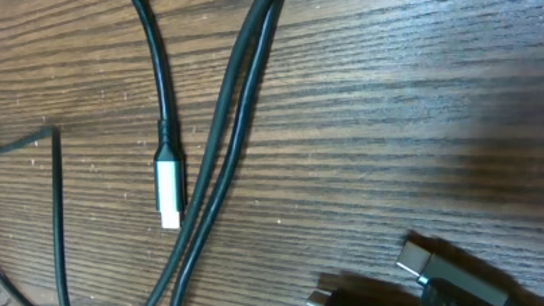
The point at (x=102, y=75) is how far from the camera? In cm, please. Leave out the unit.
17.5
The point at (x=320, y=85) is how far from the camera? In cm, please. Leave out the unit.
14.0
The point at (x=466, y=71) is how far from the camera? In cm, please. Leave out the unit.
12.4
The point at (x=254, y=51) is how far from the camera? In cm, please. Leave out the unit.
14.5
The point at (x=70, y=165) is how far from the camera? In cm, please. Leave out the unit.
19.3
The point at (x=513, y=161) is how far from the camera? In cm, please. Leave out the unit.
12.4
